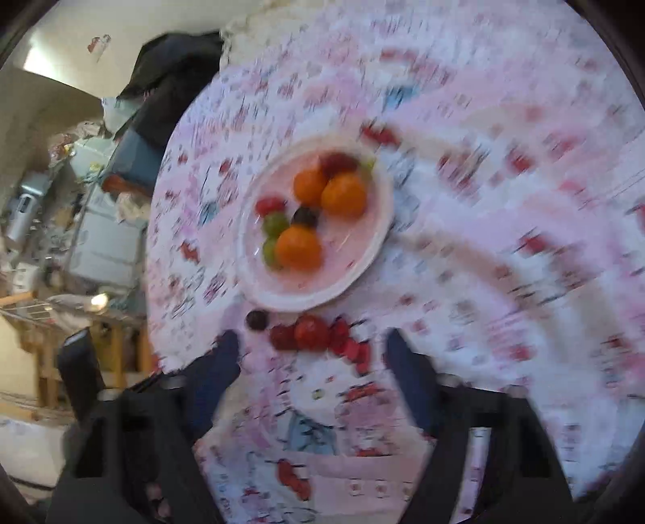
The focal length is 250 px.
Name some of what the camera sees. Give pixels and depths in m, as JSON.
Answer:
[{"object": "plate", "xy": [282, 300], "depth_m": 0.232}, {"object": "dark grape", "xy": [257, 319], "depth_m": 0.254}]

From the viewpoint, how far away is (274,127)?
0.336 meters

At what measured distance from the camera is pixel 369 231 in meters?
0.212

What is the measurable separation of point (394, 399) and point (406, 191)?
171 millimetres

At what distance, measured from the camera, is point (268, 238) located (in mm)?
267

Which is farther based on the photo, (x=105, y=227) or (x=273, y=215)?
(x=105, y=227)

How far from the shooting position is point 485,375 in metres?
0.125

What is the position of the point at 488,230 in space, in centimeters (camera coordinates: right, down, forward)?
(12.7, -2.7, 14.6)

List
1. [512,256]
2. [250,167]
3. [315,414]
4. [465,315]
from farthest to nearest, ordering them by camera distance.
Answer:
[250,167]
[315,414]
[465,315]
[512,256]

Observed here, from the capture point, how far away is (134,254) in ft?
7.072

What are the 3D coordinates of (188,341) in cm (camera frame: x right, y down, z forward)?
(-17.6, 10.3, 31.0)

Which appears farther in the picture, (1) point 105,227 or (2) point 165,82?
(1) point 105,227

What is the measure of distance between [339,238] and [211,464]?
0.300 m

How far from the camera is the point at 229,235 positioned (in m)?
0.321

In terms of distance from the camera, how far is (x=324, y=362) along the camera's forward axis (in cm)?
20.5

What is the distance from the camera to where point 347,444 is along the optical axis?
0.514ft

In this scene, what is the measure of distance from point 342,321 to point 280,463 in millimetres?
150
